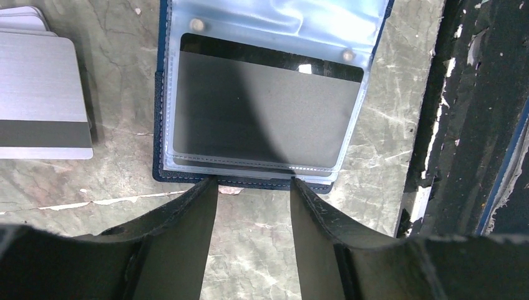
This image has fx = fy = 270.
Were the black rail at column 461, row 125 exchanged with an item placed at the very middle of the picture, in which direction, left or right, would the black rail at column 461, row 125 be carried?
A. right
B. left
B
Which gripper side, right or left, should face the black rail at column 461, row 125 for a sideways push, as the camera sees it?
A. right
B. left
A
